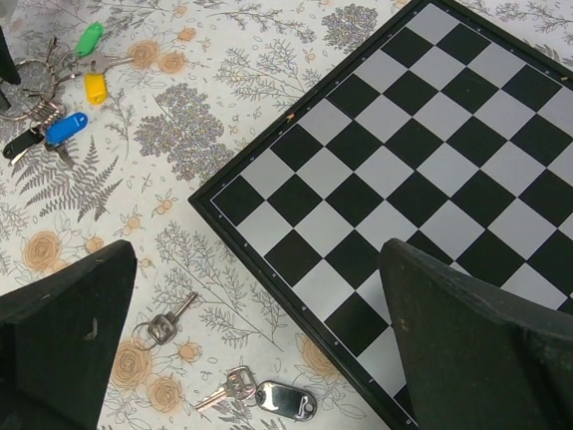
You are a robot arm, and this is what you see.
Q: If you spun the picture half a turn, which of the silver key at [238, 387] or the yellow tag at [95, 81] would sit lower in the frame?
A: The yellow tag
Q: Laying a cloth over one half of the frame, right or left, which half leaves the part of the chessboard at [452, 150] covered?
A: Right
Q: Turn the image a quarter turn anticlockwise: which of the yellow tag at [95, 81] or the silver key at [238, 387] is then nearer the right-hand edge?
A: The silver key
